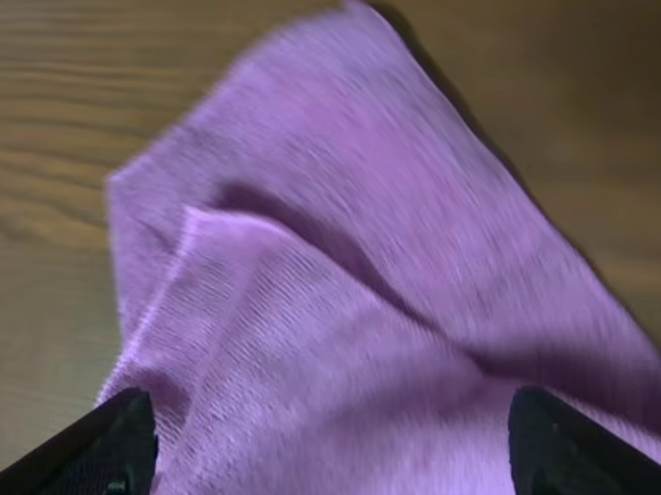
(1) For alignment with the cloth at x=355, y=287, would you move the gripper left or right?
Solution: For alignment with the cloth at x=355, y=287, the direction of travel is right.
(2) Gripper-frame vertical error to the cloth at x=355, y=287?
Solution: The up/down offset of the cloth at x=355, y=287 from the tool axis, in the gripper's frame, is 4.3 cm down.
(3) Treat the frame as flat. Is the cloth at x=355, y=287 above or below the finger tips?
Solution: In the frame, the cloth at x=355, y=287 is above the finger tips.
